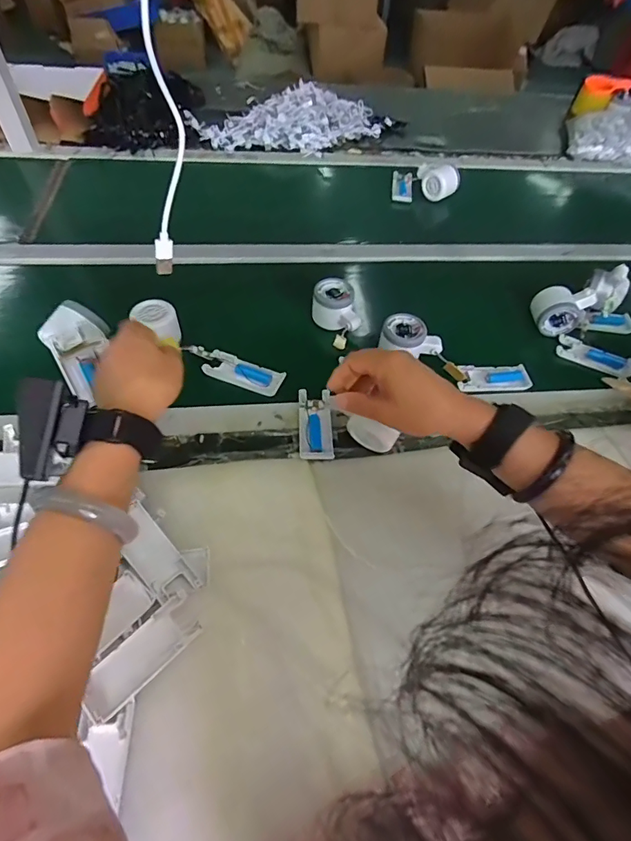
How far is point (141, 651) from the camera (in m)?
0.352
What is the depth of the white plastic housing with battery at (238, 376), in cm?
57.7
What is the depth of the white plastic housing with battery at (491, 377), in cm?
60.2
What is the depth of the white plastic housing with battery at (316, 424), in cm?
52.5
